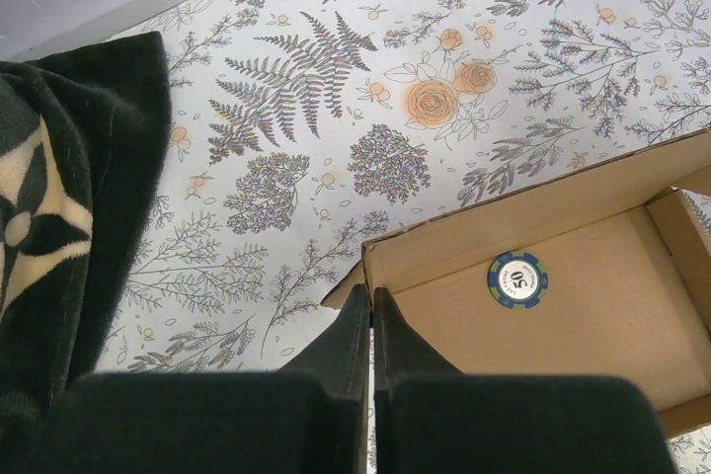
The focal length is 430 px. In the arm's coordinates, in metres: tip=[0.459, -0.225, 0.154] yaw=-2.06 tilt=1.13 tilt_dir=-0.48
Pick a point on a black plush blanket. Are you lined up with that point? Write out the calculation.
Black plush blanket: at (66, 113)
Where the gripper would land if lowered vertically: (380, 323)
Error right in the image ≈ -0.228 m
Error up in the image ≈ 0.146 m
Image right, in the arm's axes = (cos(yaw), sin(yaw)) = (cos(-2.06), sin(-2.06)) = (-0.470, -0.883)
Image up, in the arm's axes = (-sin(yaw), cos(yaw)) = (0.883, -0.470)
Move = error right * image right + error up * image up = -0.228 * (-0.470, -0.883) + 0.146 * (0.883, -0.470) = (0.236, 0.133) m
Target = tip + move = (0.459, -0.225) + (0.236, 0.133) = (0.695, -0.092) m
Length of the move = sqrt(0.236^2 + 0.133^2) = 0.271 m
Lined up (within 0.02 m)? 0.271 >= 0.02, so no
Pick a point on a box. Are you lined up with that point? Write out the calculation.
Box: at (639, 318)
Where the gripper would land if lowered vertically: (380, 323)
Error right in the image ≈ 0.173 m
Error up in the image ≈ 0.003 m
Image right, in the arm's axes = (cos(yaw), sin(yaw)) = (cos(-2.06), sin(-2.06)) = (-0.470, -0.883)
Image up, in the arm's axes = (-sin(yaw), cos(yaw)) = (0.883, -0.470)
Move = error right * image right + error up * image up = 0.173 * (-0.470, -0.883) + 0.003 * (0.883, -0.470) = (-0.079, -0.154) m
Target = tip + move = (0.459, -0.225) + (-0.079, -0.154) = (0.380, -0.379) m
Length of the move = sqrt((-0.079)^2 + (-0.154)^2) = 0.173 m
Lined up (within 0.02 m)? 0.173 >= 0.02, so no
